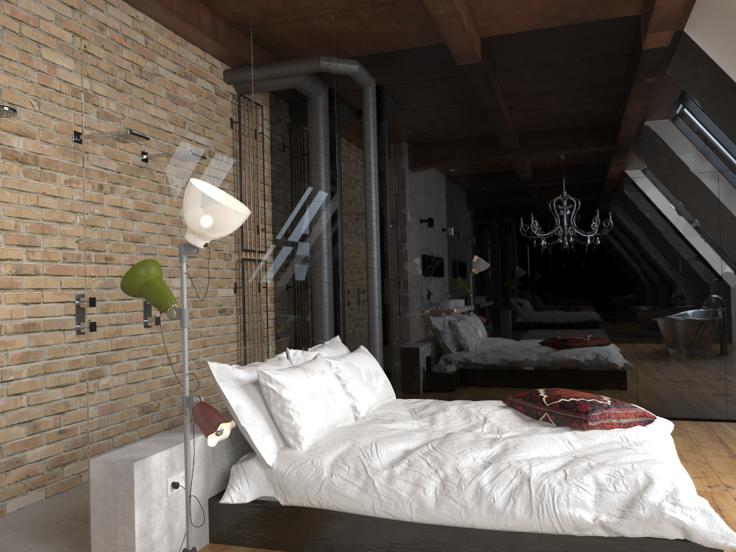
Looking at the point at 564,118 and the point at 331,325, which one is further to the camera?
the point at 564,118

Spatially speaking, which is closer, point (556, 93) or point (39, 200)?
point (39, 200)

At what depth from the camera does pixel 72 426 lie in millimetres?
3797

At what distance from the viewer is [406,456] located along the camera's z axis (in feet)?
9.21

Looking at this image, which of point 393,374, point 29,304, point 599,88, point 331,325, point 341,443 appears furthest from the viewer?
point 393,374

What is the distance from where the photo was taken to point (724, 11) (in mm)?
4428

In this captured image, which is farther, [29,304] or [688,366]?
[688,366]

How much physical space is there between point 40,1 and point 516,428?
11.8ft

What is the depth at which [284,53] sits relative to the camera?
14.1ft

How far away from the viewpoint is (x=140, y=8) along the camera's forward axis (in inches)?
113

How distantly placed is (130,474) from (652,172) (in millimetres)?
4625

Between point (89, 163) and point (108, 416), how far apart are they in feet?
3.35

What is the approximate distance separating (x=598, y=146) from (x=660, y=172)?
539 mm

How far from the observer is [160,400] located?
2920mm

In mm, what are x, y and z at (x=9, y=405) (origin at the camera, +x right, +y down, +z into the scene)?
(-1904, 685, 3387)

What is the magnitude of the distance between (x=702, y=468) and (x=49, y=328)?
3.94 metres

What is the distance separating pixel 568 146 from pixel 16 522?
15.8ft

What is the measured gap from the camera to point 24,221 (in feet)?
11.6

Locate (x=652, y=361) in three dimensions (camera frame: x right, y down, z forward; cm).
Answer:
(235, 70, 527)

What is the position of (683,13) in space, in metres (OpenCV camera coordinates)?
(2.42, -2.02, 4.89)

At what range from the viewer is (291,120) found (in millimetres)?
4380

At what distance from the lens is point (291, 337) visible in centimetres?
427

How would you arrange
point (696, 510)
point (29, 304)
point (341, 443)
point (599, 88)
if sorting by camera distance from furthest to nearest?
1. point (599, 88)
2. point (29, 304)
3. point (341, 443)
4. point (696, 510)
